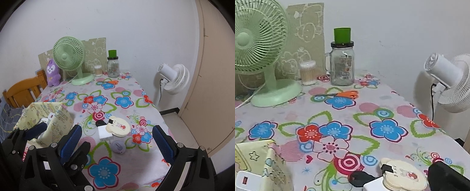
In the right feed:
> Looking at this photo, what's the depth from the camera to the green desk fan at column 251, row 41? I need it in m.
About 0.388 m from the camera.
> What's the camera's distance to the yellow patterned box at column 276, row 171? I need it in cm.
I'd estimate 18.9 cm.
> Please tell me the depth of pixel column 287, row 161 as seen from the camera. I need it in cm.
Roughly 30.7 cm.
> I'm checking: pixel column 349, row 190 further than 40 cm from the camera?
no
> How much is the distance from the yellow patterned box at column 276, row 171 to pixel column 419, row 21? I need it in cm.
They're about 81.6 cm apart.
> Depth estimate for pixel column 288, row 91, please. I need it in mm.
Close to 547 mm.
